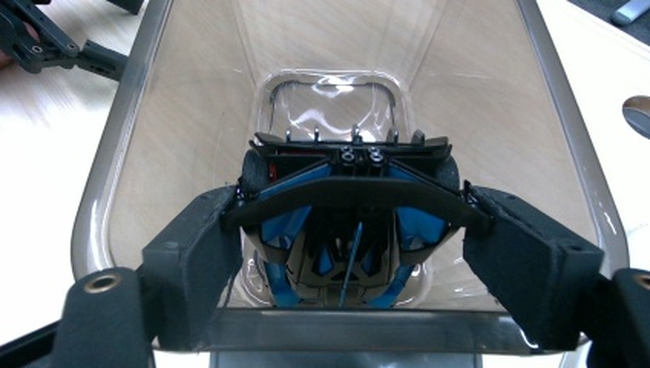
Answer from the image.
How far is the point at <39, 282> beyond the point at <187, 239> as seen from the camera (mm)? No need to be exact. about 145 mm
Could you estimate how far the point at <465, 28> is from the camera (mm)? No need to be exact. about 326 mm
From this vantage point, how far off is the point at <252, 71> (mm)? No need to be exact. about 292 mm
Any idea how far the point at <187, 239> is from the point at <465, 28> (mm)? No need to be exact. about 349 mm
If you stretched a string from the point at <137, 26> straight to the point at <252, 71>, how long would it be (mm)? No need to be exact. about 130 mm
